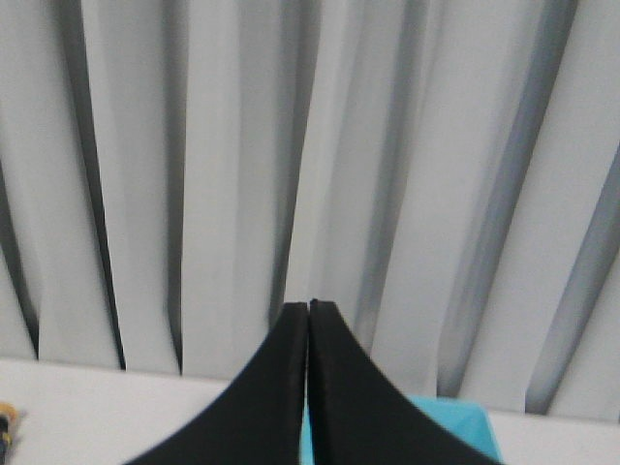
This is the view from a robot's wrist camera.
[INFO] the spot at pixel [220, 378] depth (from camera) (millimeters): 655
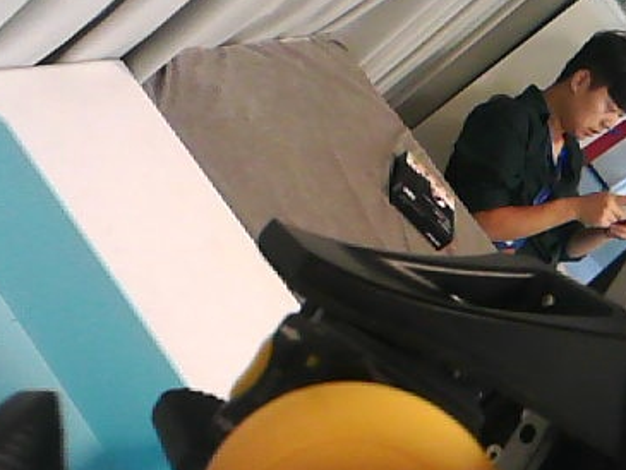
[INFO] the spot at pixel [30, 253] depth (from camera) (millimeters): 691
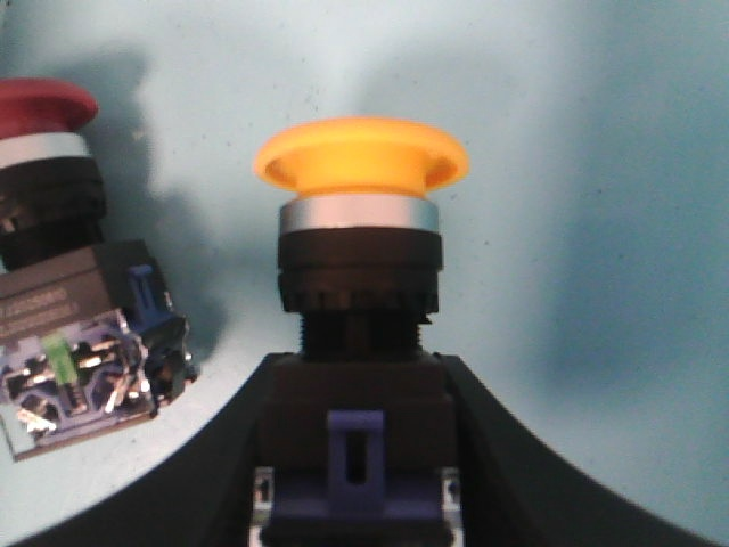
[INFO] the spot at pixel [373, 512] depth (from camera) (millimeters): 81
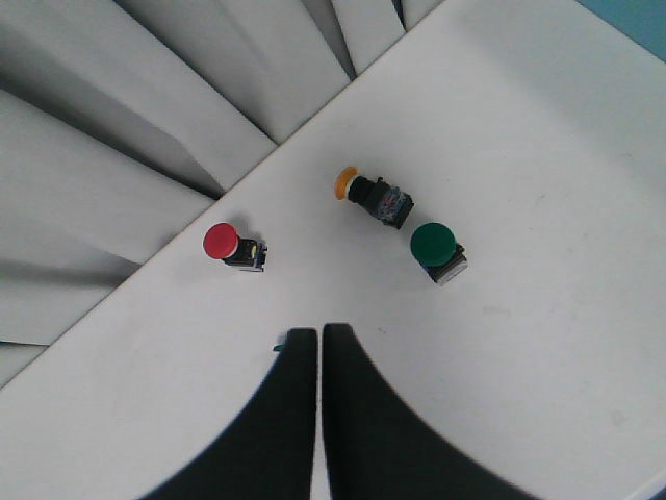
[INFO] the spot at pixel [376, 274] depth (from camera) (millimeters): 530
